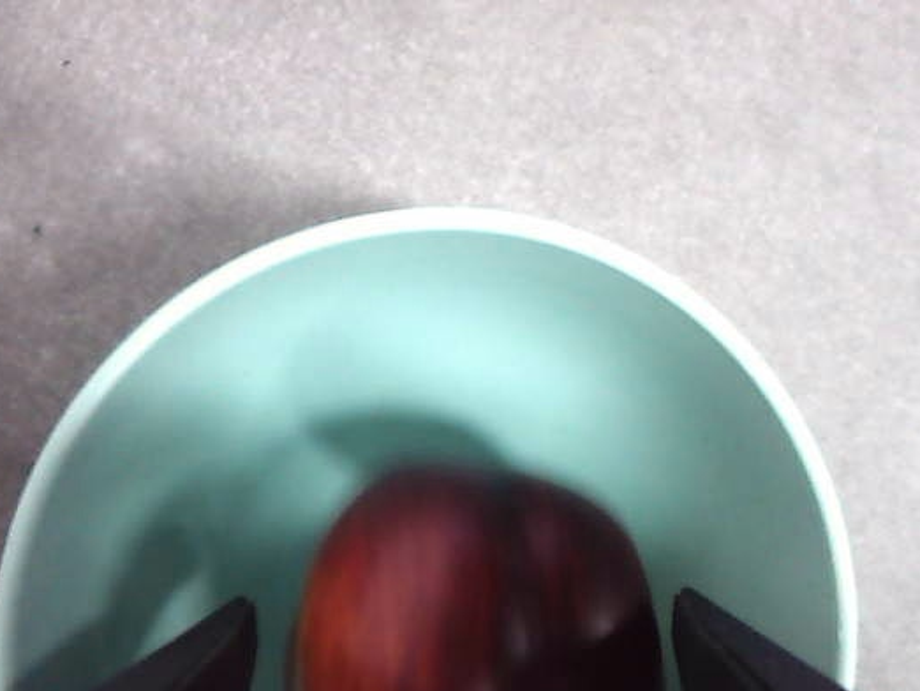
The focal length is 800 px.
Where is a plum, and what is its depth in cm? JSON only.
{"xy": [473, 672], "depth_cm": 10.3}
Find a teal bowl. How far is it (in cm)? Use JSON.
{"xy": [418, 298], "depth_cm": 13.5}
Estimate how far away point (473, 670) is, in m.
0.103
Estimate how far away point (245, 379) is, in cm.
13.3
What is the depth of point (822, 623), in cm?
12.1
